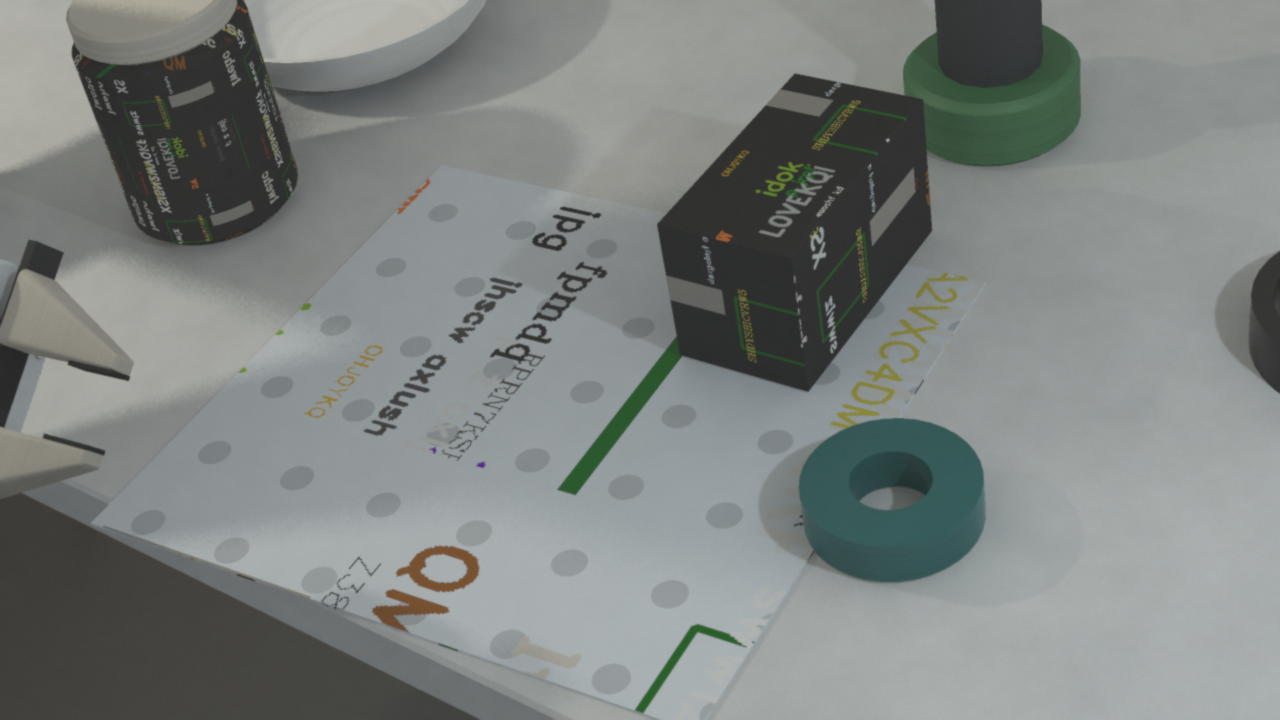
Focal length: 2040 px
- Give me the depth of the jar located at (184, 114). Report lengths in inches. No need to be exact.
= 37
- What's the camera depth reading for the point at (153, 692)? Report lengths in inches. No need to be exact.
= 76
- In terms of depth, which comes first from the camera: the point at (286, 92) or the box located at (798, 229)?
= box located at (798, 229)
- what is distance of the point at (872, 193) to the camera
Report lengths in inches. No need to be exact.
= 34
